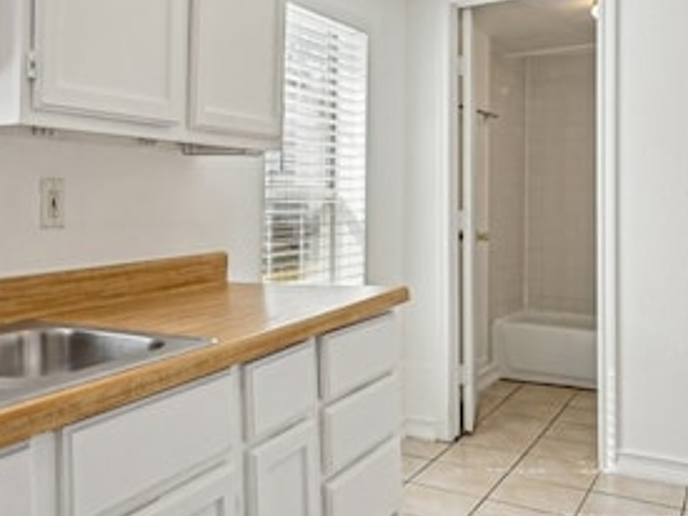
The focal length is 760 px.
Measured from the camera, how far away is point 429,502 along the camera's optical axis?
313cm

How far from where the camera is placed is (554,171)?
560 cm

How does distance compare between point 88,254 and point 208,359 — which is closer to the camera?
point 208,359

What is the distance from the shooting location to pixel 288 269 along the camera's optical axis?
3.15 metres

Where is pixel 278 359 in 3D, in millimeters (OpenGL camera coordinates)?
(-148, -214, -1647)

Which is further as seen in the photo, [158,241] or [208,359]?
[158,241]

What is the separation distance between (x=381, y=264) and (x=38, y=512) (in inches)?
108

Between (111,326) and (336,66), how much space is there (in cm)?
207

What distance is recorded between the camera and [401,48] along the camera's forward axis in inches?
150

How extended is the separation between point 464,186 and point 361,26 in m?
0.94

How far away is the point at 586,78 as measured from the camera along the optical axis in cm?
544

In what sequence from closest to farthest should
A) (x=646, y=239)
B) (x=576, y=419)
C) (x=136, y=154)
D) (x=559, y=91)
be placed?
(x=136, y=154) < (x=646, y=239) < (x=576, y=419) < (x=559, y=91)

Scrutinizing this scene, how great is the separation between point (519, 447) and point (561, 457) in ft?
0.65

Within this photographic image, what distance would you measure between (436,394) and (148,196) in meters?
2.11

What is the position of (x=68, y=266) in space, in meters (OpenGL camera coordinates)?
(-0.73, -0.02, -1.93)

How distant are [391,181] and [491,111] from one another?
1.45 meters

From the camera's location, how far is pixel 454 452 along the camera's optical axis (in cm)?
376

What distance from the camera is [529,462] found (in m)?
3.67

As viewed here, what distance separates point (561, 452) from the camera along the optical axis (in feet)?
12.6

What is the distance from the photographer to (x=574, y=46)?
17.3ft

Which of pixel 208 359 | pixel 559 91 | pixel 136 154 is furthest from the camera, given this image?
pixel 559 91

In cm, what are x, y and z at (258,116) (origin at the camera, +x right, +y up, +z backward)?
(-26, 43, -227)
